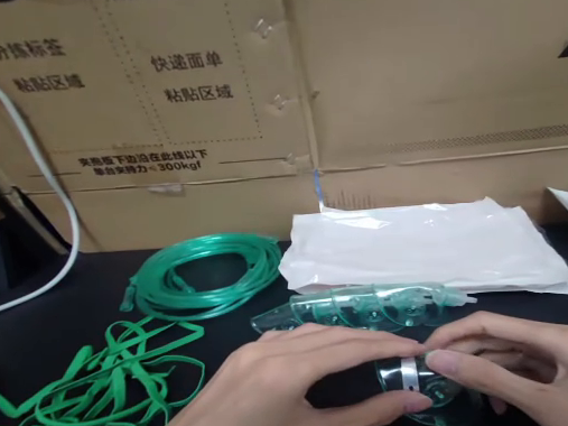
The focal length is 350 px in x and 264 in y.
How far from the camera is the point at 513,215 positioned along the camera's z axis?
0.376 metres

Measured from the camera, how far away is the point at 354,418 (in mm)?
143

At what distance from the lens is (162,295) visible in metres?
0.360

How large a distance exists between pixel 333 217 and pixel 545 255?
9.11 inches

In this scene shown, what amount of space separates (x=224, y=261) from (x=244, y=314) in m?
0.120

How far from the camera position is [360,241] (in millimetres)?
372

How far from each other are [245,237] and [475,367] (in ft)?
1.000

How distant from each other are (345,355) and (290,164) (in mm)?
315

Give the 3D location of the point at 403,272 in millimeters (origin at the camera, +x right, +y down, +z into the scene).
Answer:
(110, 71, 307)

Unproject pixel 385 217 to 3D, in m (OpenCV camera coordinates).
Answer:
(0.121, 0.006, 0.412)

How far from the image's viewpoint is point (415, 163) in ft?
1.320

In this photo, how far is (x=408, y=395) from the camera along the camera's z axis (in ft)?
0.507

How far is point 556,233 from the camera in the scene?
0.382 meters

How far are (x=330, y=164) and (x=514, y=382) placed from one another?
0.336 m

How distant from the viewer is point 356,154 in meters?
0.407

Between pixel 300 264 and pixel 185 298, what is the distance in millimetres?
123

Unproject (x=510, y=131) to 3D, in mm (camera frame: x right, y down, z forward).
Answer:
(231, -110, 357)

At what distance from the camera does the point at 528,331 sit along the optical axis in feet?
0.516
